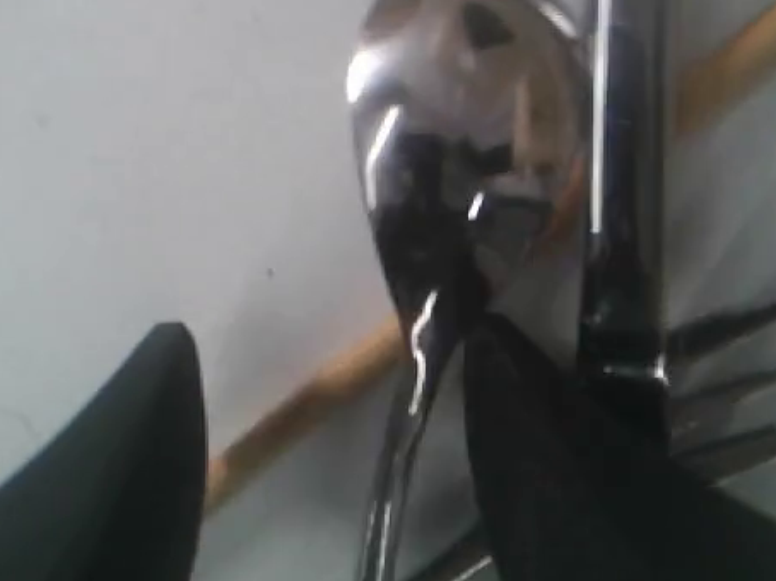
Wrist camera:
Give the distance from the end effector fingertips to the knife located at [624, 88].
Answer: 0.063 m
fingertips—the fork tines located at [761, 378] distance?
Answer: 0.063 m
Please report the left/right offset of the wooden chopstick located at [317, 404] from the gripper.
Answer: right 0.001 m
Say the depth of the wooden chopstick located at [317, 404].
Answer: 0.130 m
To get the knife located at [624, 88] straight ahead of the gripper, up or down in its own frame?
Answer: up
